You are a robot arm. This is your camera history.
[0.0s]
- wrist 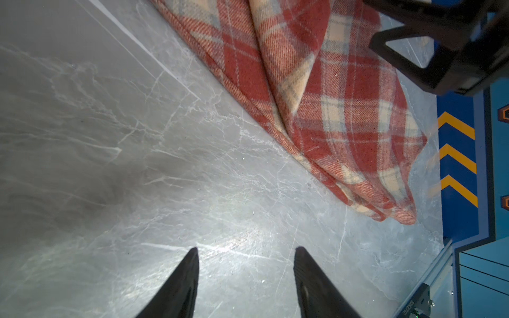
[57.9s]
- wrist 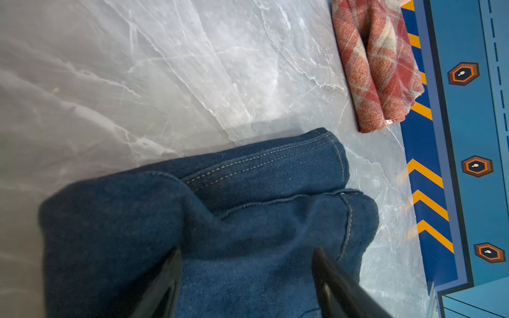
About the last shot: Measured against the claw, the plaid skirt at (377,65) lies right.
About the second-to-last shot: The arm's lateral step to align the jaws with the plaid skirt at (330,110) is 4.1 in right.
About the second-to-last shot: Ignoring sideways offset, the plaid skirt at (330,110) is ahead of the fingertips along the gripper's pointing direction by 6.1 in.
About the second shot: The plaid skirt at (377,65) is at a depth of 10.3 in.
